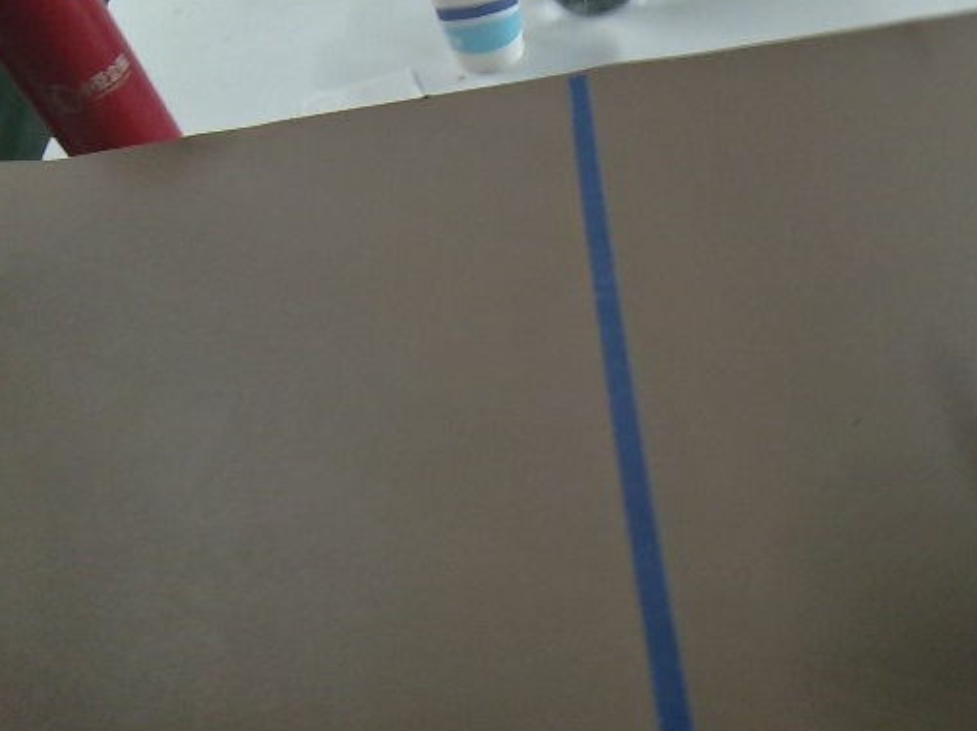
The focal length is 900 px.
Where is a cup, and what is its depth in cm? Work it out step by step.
Pixel: (478, 16)
Endpoints: (444, 29), (521, 29)
Size in the image = 521 − 444 = 77 px
Actual size ≈ 4.8 cm
Distance = focal length × actual size ÷ size in the image = 900 × 4.8 ÷ 77 = 56.1 cm
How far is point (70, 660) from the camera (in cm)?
30.2
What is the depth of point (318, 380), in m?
0.36
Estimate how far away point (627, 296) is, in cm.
35.7
